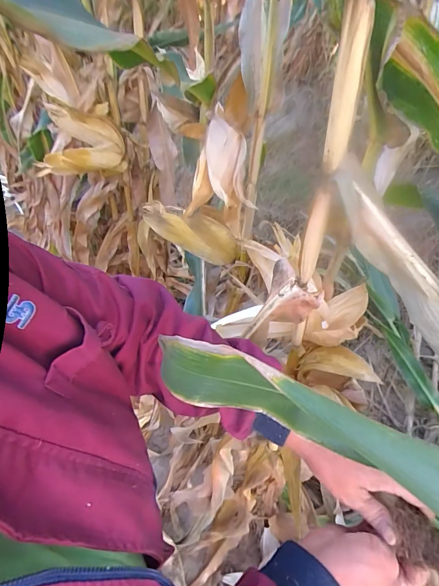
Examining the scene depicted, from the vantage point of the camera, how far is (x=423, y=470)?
7.49 inches

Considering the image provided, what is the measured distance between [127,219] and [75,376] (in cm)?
87.8

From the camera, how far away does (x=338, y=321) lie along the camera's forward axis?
0.51 meters

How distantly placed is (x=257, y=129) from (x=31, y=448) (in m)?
0.47

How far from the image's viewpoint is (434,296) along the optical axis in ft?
1.04

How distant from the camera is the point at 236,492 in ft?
3.29

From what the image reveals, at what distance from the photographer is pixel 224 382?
0.820ft

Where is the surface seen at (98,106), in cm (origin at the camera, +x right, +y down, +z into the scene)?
(-27.9, -42.9, 81.4)

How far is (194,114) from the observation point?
24.76 inches

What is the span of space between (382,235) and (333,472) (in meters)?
0.23

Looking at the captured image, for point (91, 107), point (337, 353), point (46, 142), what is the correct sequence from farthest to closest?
point (46, 142) → point (91, 107) → point (337, 353)

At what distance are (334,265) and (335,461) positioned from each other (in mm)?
256

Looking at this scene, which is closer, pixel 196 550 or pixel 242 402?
pixel 242 402

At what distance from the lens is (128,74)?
2.830ft

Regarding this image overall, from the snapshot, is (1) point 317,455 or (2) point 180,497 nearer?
(1) point 317,455

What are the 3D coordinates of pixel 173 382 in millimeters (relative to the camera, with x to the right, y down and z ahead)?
(-36, 69, 271)

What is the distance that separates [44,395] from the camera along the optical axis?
246 mm

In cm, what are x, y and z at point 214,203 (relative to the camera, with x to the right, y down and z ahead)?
(-0.9, -17.3, 68.2)

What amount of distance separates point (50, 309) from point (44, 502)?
0.13 m

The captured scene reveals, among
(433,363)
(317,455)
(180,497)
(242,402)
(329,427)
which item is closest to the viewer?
(329,427)

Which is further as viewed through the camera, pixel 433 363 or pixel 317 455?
pixel 433 363

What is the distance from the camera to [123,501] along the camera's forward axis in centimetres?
28.2

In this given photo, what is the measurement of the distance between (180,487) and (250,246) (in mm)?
1054
